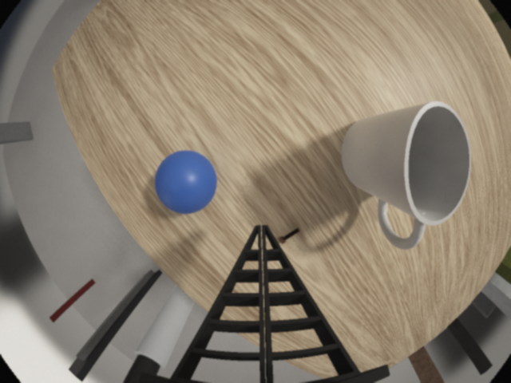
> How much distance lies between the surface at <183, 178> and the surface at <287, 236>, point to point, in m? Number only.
0.119
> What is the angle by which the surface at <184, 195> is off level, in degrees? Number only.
25
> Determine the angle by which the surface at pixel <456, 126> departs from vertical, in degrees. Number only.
1
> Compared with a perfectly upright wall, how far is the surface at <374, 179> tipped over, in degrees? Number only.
0
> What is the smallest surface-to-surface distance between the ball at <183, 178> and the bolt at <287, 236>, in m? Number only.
0.080
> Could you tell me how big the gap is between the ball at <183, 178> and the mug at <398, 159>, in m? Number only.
0.120
